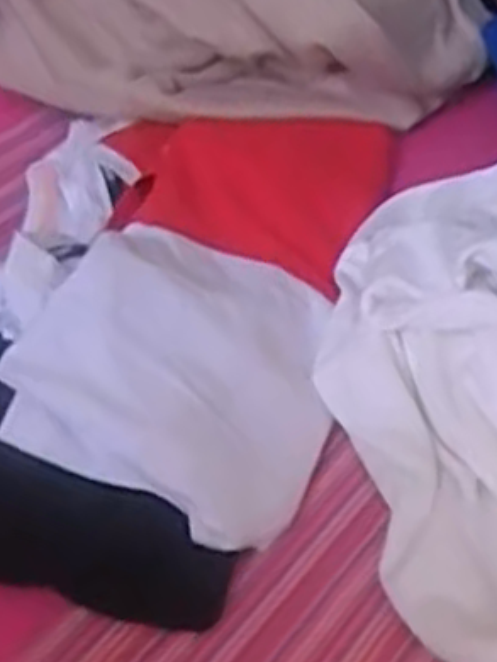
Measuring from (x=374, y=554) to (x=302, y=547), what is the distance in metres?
0.03

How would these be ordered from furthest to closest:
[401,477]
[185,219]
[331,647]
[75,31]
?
[75,31], [185,219], [401,477], [331,647]

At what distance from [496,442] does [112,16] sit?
1.279 feet

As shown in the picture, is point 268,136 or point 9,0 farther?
point 9,0

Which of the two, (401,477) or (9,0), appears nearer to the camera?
(401,477)

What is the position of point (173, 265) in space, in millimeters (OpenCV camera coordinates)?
(-38, -33, 583)

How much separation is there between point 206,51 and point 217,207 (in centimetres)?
15.7

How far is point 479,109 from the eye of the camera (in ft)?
2.72

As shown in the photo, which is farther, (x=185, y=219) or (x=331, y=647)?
(x=185, y=219)

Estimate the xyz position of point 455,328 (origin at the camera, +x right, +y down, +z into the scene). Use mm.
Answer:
(110, -1, 591)

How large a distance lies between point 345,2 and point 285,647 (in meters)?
0.45

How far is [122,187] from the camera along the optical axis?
68.7cm

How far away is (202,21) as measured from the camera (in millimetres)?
774

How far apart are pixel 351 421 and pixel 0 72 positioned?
413 millimetres

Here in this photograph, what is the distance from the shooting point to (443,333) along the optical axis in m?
0.59

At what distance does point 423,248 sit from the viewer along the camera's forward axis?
0.60m

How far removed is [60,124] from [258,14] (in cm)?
15.6

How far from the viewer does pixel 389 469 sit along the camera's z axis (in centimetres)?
56.4

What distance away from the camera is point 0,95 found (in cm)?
82.3

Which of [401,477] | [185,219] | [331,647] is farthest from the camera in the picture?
[185,219]

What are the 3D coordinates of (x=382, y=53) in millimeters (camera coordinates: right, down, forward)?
(93, -192, 777)

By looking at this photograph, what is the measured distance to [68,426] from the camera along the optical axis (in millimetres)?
512

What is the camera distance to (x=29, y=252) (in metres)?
0.54
